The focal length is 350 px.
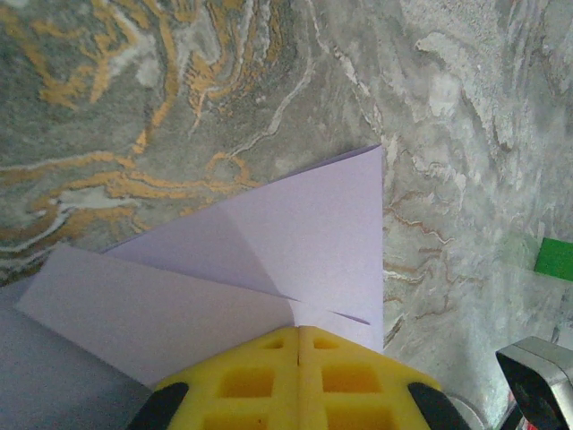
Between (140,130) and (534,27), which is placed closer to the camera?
(140,130)

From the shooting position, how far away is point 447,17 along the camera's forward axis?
0.116 metres

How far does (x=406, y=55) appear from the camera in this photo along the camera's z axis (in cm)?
10.5

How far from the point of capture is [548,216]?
30.2cm

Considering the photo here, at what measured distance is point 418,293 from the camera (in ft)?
0.475

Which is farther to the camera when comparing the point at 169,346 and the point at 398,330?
the point at 398,330

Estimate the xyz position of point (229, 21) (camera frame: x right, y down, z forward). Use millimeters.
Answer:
(-11, -35, 64)

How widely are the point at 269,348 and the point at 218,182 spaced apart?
1.53 inches

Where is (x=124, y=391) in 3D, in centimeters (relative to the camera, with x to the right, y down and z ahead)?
(-3.1, 3.3, 6.5)

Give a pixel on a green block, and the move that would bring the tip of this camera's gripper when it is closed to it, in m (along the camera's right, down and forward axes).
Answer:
(557,259), offset (0.226, 0.002, 0.203)

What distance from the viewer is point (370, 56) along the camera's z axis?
9.3 cm

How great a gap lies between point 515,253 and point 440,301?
0.121 m

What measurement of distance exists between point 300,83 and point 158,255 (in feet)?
0.155

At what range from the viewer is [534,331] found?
374 mm

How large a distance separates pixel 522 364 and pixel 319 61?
18.0cm

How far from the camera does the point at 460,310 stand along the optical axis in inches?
7.37

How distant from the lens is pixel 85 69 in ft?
0.164

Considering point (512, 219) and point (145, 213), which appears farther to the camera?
point (512, 219)
